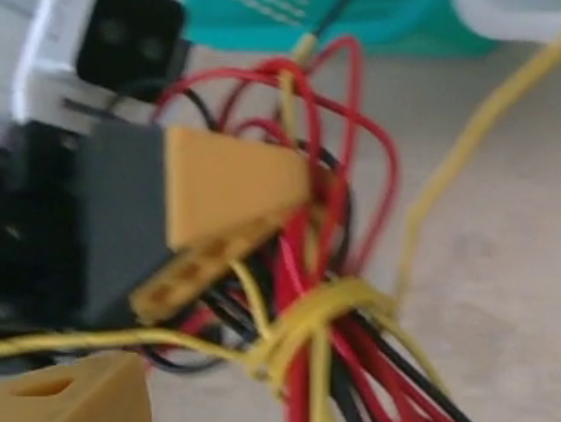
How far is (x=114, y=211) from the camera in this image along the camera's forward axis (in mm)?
214

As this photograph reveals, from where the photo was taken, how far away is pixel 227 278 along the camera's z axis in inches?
8.53

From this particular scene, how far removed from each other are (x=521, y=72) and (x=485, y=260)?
11.5 cm

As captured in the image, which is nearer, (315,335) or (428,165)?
(315,335)

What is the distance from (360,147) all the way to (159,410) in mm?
274

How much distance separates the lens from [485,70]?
0.446 metres

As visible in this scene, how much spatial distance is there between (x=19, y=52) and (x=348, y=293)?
0.607 metres

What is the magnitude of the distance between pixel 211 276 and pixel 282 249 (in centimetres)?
2.4

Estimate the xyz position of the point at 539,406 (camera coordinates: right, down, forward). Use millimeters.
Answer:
(133, 101, 367)

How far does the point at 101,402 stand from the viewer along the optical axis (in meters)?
0.089

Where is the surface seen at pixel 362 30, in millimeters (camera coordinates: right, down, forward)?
(45, -98, 384)

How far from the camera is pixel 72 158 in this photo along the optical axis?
238 mm

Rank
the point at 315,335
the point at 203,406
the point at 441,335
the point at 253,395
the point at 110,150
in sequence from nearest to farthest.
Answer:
the point at 315,335
the point at 110,150
the point at 441,335
the point at 253,395
the point at 203,406

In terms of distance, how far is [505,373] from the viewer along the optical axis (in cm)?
38.7

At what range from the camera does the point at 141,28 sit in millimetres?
261

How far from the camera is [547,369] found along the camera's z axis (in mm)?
368

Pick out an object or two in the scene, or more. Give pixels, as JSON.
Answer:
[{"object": "loose yellow strand", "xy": [486, 114]}]

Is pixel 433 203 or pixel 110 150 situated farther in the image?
pixel 433 203
